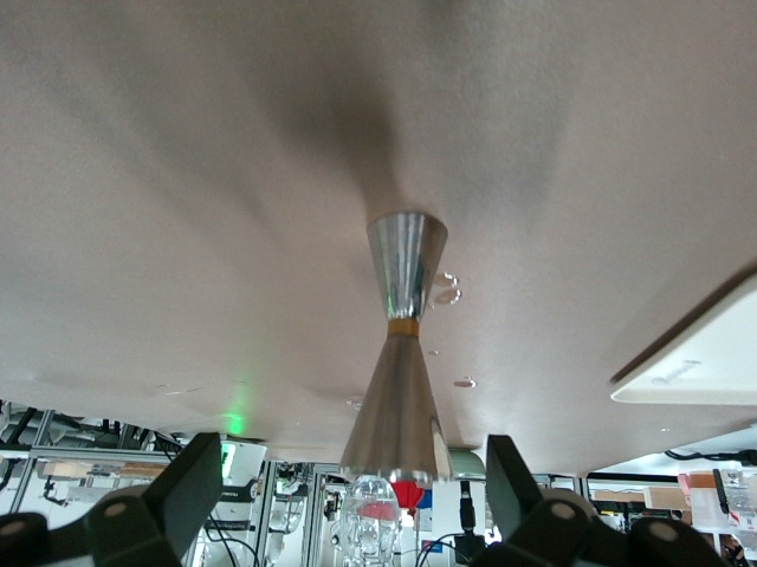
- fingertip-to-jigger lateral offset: 0.8 in to the right.
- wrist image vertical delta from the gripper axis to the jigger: 1.4 in up.
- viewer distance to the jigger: 7.9 in.
